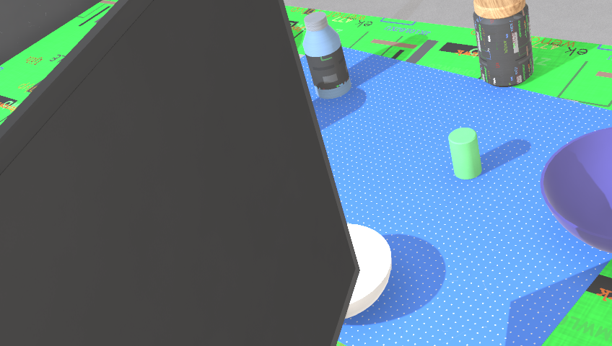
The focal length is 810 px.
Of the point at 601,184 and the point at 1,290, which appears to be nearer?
the point at 1,290

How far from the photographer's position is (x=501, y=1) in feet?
3.205

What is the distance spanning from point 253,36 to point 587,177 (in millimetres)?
478

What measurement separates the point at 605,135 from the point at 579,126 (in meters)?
0.108

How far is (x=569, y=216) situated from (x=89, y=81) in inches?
22.94

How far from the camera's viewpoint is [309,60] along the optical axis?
1.090 metres

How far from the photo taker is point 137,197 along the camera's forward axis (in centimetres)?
36.5

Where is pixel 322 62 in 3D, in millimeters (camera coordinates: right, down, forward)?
(22, -148, 1080)

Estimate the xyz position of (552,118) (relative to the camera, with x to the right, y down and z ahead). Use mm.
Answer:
(291, -64, 957)

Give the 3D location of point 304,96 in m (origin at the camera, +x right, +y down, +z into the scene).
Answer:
(-0.001, -0.052, 0.558)

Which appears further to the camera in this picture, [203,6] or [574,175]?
[574,175]

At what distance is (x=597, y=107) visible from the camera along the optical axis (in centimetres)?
95.2

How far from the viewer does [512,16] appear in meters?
0.973

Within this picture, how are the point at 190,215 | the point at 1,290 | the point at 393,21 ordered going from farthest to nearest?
the point at 393,21, the point at 190,215, the point at 1,290

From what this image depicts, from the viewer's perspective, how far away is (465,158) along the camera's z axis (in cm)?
88.7

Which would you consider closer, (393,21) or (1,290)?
(1,290)

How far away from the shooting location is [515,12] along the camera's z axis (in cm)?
97.0

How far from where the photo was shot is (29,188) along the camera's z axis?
299 mm

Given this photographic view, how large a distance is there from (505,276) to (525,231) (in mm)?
66

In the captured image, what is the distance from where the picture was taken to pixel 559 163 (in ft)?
2.678

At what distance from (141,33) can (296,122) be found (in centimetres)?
19.0

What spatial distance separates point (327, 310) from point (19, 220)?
1.094ft

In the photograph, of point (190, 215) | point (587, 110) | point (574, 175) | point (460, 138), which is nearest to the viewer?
point (190, 215)
